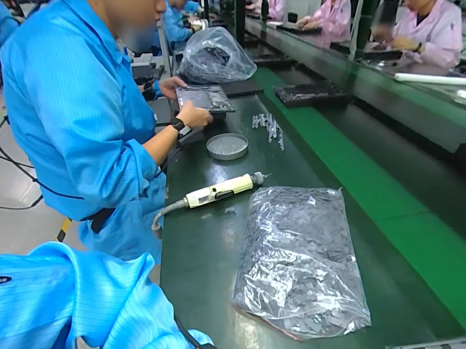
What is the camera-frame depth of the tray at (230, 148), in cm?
69.2
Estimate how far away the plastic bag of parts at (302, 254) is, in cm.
41.4
